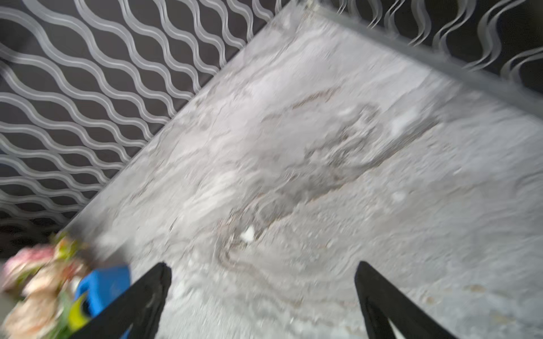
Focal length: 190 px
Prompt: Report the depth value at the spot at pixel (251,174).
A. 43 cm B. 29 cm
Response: B

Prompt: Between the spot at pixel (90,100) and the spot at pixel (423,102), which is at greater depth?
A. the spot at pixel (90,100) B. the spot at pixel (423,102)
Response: A

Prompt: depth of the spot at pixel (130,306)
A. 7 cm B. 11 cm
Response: A

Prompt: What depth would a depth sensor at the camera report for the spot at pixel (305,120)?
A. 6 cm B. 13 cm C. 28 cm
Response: C

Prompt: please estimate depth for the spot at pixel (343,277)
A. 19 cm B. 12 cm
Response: A

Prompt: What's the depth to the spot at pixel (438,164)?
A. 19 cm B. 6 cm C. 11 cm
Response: A

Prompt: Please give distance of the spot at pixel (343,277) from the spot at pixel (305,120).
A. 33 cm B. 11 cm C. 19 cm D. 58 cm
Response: C

